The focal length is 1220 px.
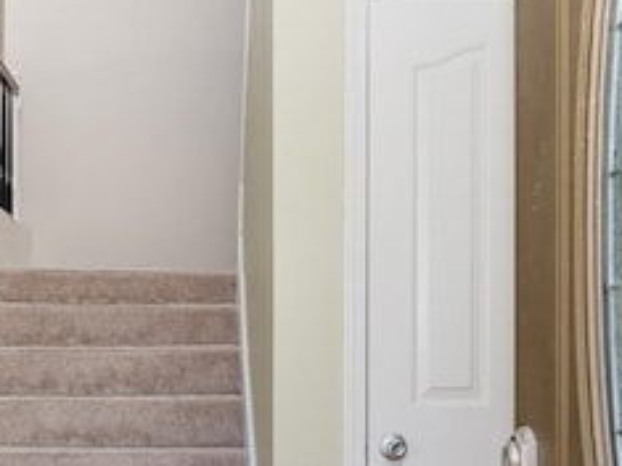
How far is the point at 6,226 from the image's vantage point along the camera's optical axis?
520 cm

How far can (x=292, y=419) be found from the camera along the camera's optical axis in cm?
307

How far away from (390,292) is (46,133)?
133 inches

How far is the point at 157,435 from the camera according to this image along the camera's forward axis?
4098mm

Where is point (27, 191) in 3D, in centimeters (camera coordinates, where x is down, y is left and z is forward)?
(-21, 143, 608)

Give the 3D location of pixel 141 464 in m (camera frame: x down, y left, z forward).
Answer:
(0.75, 0.55, 3.89)

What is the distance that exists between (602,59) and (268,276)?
7.33ft

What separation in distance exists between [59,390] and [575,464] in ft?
11.3

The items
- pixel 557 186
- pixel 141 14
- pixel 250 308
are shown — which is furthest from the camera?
pixel 141 14

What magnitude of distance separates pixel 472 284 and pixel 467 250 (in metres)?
0.09

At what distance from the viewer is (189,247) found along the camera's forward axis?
20.4 feet

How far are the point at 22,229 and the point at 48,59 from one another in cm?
98

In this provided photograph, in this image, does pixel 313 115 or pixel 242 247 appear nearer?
pixel 313 115

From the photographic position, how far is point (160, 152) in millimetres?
6173

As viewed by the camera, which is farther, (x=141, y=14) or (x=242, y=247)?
(x=141, y=14)

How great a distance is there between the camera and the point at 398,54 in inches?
125

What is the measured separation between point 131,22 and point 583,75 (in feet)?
17.4

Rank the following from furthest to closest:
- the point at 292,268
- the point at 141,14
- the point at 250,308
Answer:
the point at 141,14, the point at 250,308, the point at 292,268

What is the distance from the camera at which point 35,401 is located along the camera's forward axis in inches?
161

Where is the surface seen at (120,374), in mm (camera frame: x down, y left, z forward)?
(510, 687, 4347)

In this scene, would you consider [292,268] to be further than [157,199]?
No

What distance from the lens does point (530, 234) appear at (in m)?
1.25

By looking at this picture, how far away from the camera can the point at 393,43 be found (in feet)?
10.4
